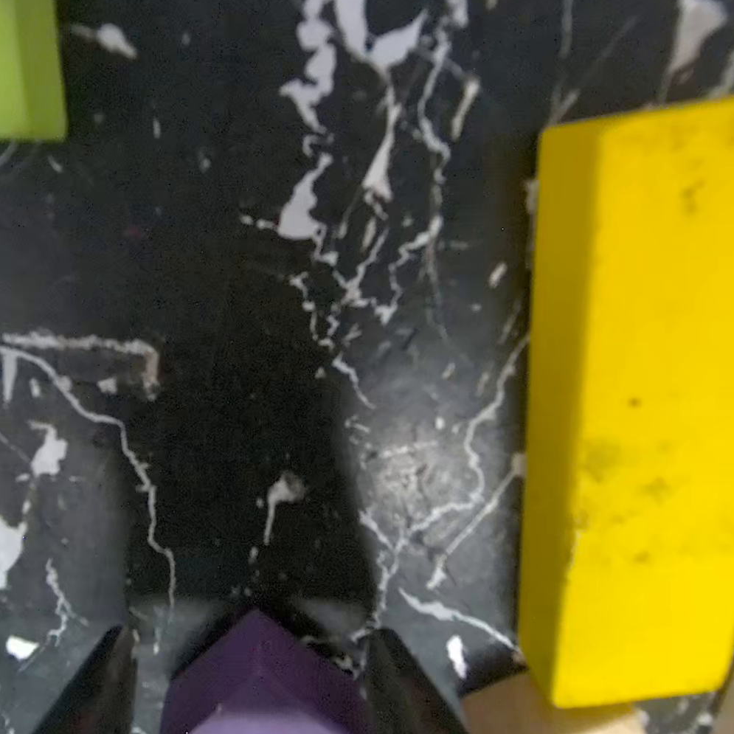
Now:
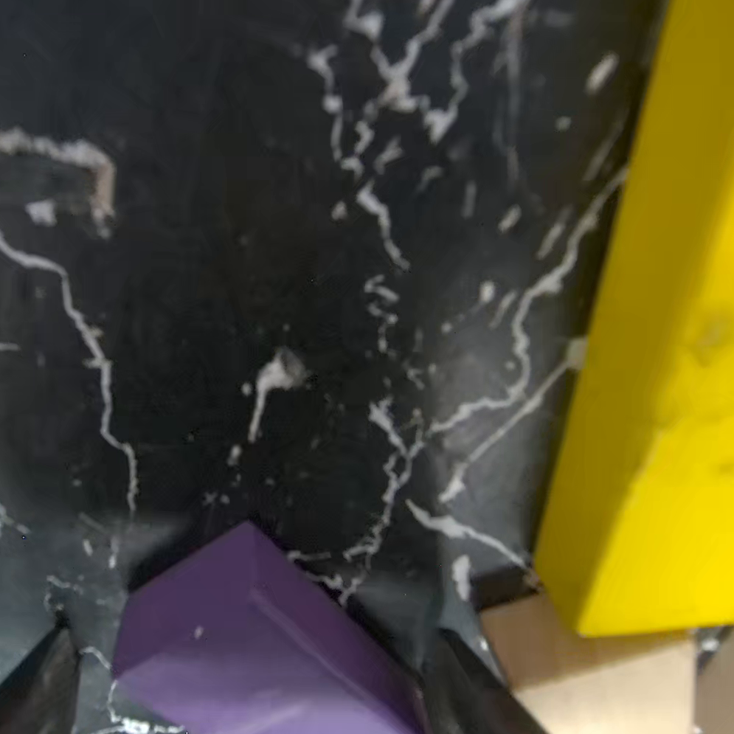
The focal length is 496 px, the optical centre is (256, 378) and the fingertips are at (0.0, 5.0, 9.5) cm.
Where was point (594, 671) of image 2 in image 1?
out of view
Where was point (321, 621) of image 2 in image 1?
[335, 699]
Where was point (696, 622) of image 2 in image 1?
[659, 692]
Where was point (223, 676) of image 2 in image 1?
out of view
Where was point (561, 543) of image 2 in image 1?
[532, 623]
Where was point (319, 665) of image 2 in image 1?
out of view
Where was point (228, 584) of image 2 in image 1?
[251, 665]
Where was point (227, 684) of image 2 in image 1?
out of view
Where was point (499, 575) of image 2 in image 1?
[489, 653]
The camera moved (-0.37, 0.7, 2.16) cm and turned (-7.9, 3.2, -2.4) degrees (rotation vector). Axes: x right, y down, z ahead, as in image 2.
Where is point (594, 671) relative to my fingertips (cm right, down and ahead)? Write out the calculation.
Same point in image 1: out of view, so can't triangulate
Estimated depth ~ 8.0 cm
Right of the camera ~ 5.5 cm
Down from the camera ~ 4.4 cm
From the fingertips = (right, down, depth) - fingertips = (5.5, 4.4, 8.0) - (0.0, 5.0, 9.5) = (5.5, -0.6, -1.5) cm
Would closing now pinch that exact spot? no
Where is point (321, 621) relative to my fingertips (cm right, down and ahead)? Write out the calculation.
Same point in image 1: (335, 699)
Lens distortion: small
Without the rotation = (335, 699) rotated by (7.9, -3.2, 2.4) degrees = (291, 610)
Shift in x = 291 - 321 = -30 px
Pixels from centre = 291 - 256 = 35 px
Depth = (focal length * move right - pixels from centre * move ahead) / shift = (496 * (-0.37) - 35 * 2.16) / (-30) = (-183.52 - 75.6) / (-30) = -259.12 / (-30) = 8.6 cm
Right of the camera ~ 1.1 cm
Down from the camera ~ 4.0 cm
From the fingertips = (right, down, depth) - fingertips = (1.1, 4.0, 8.6) - (0.0, 5.0, 9.5) = (1.1, -1.0, -0.9) cm
Would closing now pinch that exact spot? maybe
